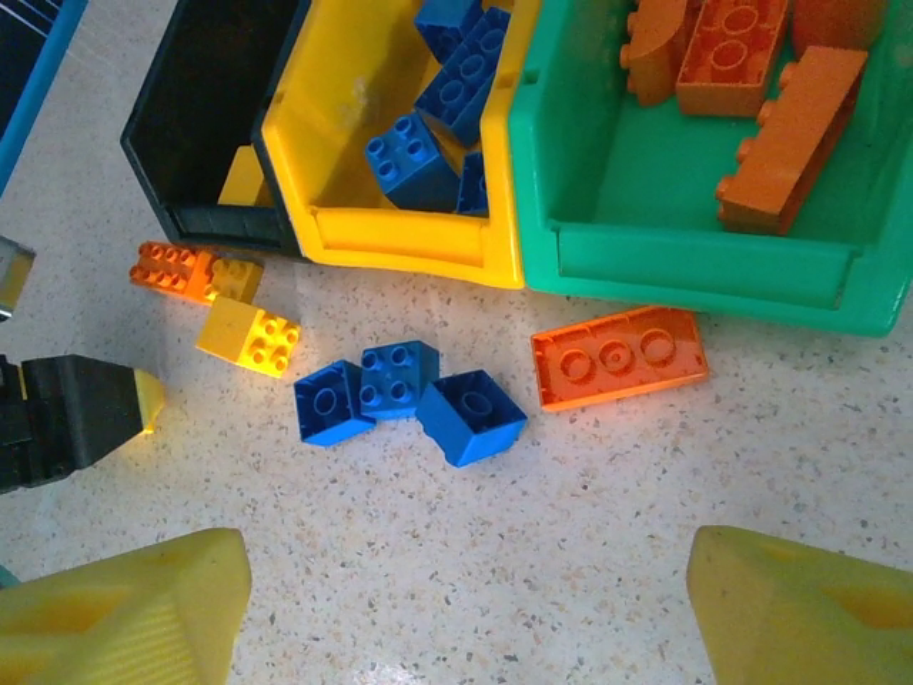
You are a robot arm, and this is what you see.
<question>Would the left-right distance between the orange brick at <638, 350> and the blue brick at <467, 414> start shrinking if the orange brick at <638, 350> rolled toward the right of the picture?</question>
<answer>no</answer>
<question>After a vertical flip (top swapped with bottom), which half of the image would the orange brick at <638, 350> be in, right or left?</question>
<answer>right</answer>
